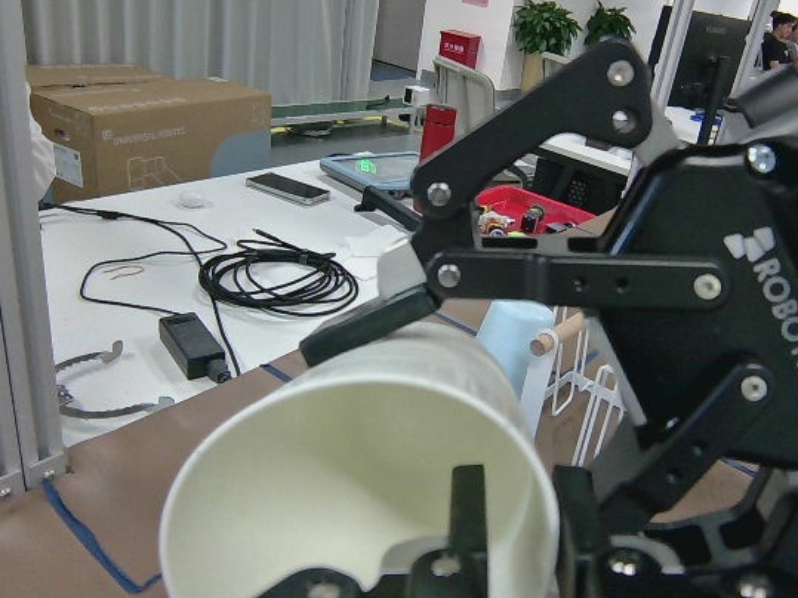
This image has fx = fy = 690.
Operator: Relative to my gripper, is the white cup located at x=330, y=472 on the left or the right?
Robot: Pretty sure it's left.
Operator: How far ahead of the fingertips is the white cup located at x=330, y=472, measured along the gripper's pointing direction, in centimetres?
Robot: Around 4.2 centimetres forward.
